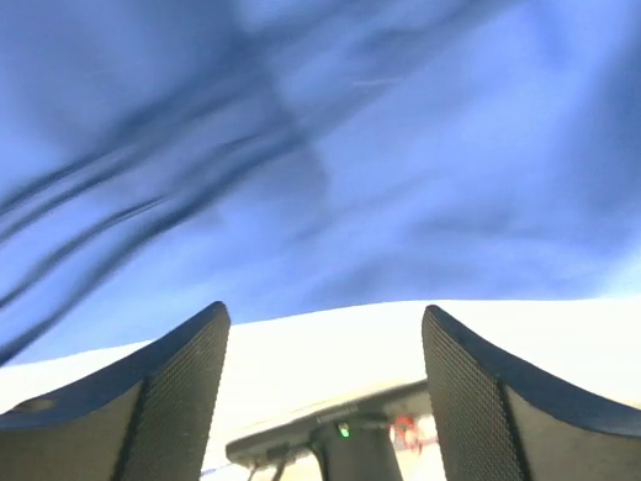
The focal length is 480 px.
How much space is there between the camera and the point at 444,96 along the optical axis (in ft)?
0.515

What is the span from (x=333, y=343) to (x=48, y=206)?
0.184m

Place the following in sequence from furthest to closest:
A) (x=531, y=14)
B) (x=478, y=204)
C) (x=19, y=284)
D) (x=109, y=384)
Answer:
(x=478, y=204) > (x=19, y=284) > (x=531, y=14) > (x=109, y=384)

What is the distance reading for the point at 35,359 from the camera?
0.729 feet

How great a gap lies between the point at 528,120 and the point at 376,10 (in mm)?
78

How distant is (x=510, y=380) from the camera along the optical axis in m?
0.086

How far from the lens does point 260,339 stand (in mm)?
267

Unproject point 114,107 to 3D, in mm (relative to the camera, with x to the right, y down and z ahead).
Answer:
(-57, -36, 133)

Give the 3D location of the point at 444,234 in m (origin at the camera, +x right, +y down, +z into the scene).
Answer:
(0.057, -0.003, 0.221)

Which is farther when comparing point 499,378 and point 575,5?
point 575,5

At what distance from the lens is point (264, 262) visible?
0.205 m

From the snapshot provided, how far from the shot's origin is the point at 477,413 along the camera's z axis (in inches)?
3.67

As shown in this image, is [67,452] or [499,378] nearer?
[67,452]

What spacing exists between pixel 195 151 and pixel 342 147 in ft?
0.159

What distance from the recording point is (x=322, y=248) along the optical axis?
207 mm

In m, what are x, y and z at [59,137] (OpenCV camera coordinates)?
(-0.074, -0.029, 0.136)

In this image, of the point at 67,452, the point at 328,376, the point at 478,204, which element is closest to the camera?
the point at 67,452

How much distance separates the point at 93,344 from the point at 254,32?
6.57 inches

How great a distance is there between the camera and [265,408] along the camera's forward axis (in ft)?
1.180

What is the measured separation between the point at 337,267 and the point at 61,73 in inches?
5.29

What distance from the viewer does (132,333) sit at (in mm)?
225

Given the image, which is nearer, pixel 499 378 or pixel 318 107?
pixel 499 378

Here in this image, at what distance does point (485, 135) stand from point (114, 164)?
5.03 inches
